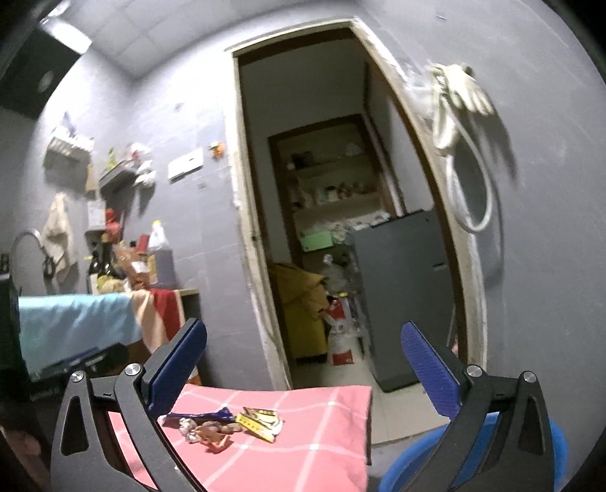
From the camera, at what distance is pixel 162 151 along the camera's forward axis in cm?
87.0

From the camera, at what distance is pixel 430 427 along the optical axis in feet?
2.033

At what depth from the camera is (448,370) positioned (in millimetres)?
63

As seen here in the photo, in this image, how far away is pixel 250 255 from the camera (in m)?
0.767

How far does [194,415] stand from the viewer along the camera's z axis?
0.281 metres

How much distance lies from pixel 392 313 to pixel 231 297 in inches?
28.13

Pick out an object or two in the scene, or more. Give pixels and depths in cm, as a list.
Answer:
- pink checked cloth (326, 447): 20.0 cm
- yellow wrapper (261, 420): 28.6 cm
- blue wrapper (201, 416): 28.1 cm

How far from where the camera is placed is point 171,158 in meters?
0.854

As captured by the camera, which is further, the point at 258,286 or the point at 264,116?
the point at 264,116

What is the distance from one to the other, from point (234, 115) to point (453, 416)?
1.035 meters

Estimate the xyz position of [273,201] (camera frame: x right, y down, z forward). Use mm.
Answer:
(-245, -452, 2037)

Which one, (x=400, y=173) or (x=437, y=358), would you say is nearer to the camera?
(x=437, y=358)

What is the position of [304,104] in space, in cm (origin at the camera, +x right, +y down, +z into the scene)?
(3.2, -130.9, 176.8)

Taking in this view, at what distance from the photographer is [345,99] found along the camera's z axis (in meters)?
1.744

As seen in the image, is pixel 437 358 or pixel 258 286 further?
pixel 258 286

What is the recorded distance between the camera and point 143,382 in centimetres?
5.8

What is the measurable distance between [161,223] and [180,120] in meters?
0.509

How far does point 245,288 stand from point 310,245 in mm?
1159
